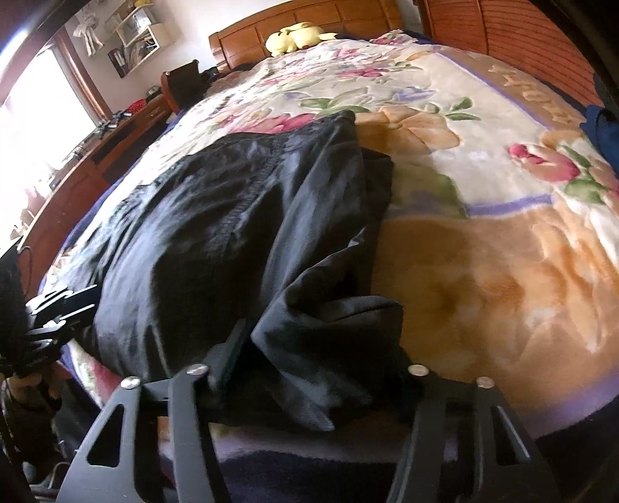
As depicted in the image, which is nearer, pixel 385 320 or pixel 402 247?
pixel 385 320

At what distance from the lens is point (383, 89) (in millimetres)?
384

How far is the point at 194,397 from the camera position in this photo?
60mm

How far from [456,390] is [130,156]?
185.3cm

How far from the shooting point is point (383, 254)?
0.488 feet

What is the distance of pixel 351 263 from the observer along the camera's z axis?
12.0cm

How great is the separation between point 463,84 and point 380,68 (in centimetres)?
30.4

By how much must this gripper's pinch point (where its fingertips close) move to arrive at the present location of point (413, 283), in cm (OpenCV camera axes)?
(5.9, -2.6, 0.2)

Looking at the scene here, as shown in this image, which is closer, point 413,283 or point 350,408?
point 350,408

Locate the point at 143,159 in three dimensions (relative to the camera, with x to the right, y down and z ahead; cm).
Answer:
(-68.9, -43.2, 75.5)

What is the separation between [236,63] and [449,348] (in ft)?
6.818

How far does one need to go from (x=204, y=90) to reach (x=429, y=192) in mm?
1725

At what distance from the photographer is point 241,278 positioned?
14.7 centimetres

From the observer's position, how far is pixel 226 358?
85mm

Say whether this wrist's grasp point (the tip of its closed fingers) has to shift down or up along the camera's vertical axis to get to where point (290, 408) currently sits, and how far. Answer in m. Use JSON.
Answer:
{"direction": "down", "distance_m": 0.025}

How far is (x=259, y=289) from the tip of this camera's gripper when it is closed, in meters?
0.039

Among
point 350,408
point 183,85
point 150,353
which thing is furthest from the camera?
point 183,85

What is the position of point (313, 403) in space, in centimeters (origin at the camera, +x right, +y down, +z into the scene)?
(0.1, 5.7, 8.8)

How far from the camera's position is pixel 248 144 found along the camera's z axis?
10.51 inches

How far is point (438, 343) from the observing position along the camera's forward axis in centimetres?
10.6

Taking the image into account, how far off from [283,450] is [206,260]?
0.399ft

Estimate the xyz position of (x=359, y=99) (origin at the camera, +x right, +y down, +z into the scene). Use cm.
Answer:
(9.4, -31.3, 37.4)

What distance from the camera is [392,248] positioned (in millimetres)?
149

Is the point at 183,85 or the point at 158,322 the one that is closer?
the point at 158,322

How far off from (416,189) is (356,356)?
0.497 feet

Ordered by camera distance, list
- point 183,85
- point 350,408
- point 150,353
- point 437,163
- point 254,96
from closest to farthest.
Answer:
1. point 350,408
2. point 150,353
3. point 437,163
4. point 254,96
5. point 183,85

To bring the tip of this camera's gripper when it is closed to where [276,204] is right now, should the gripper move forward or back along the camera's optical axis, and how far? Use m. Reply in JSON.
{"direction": "forward", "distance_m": 0.048}
